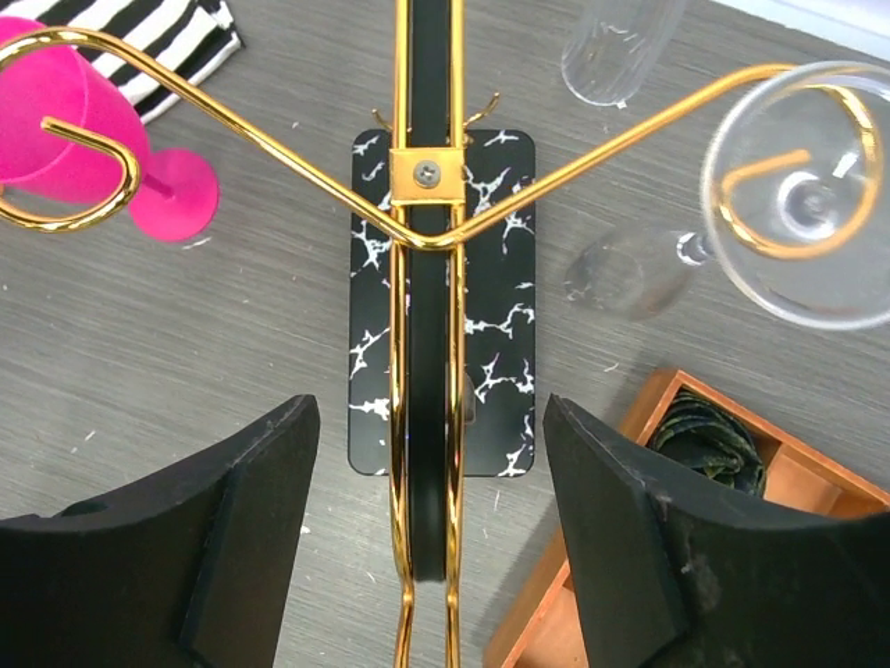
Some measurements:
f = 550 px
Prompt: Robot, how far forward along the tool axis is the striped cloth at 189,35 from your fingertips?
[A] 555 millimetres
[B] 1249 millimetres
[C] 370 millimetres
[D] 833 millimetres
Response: C

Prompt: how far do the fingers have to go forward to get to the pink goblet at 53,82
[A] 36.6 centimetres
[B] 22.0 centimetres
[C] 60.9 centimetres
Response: B

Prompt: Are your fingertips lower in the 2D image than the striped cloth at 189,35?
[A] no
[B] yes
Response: B

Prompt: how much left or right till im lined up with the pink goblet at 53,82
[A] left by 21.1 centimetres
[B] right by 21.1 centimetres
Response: A

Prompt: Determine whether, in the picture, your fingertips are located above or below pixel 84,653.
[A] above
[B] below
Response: A

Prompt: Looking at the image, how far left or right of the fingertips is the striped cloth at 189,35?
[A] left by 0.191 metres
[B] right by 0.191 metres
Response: A

